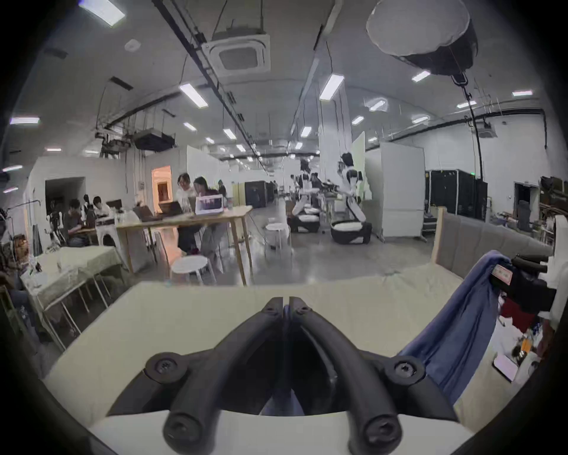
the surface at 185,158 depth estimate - 541 cm.
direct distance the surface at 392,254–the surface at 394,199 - 104 cm.
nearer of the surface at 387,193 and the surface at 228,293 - The surface at 228,293.
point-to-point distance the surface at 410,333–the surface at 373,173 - 316 cm.
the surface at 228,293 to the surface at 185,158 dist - 655 cm.
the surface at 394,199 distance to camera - 256 cm.
